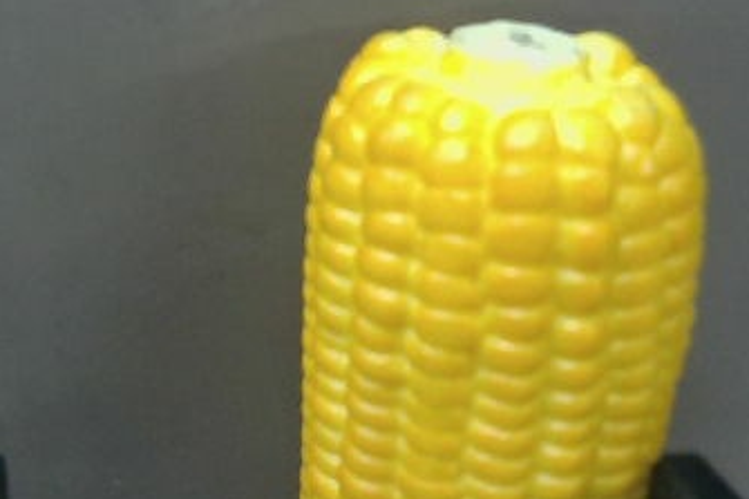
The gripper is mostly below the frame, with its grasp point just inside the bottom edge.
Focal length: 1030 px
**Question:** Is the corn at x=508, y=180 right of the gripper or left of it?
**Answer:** Right.

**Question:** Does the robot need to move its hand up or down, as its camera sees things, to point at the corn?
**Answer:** Up.

